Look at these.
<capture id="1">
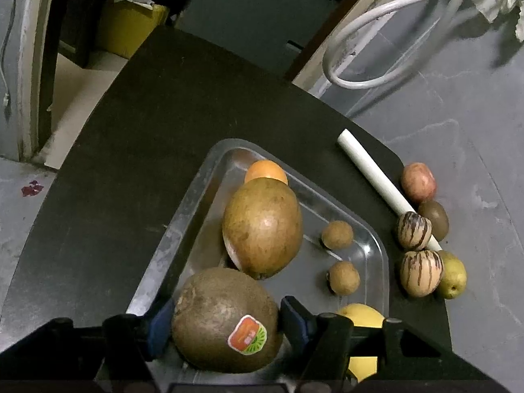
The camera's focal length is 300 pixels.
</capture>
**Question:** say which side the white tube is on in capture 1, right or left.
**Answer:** right

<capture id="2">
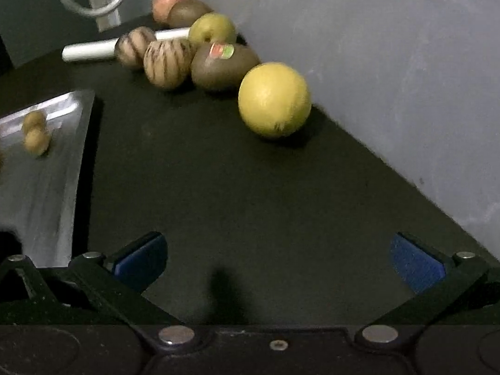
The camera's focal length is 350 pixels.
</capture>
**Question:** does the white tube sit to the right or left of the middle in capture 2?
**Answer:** left

